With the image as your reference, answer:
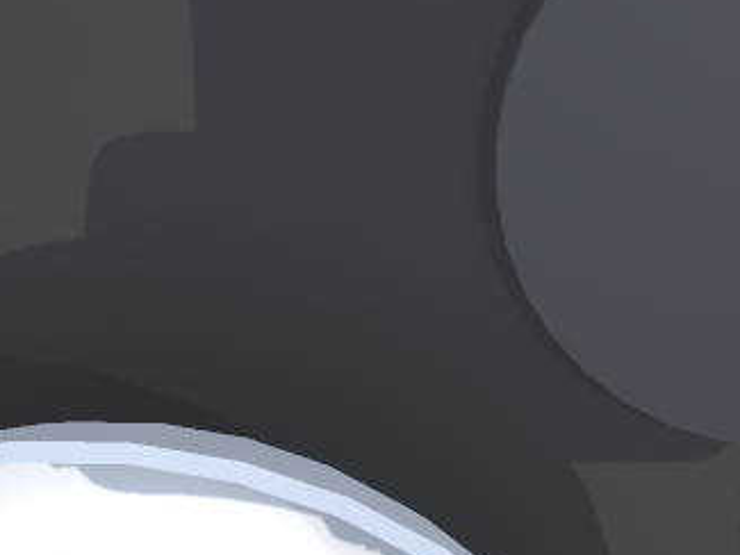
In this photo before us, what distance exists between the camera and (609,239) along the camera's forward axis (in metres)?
0.18

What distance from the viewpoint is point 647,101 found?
0.563 ft

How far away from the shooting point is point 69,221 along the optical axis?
0.18m

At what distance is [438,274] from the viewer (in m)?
0.19

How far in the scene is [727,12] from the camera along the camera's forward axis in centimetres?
16.6

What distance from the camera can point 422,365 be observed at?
19.2cm
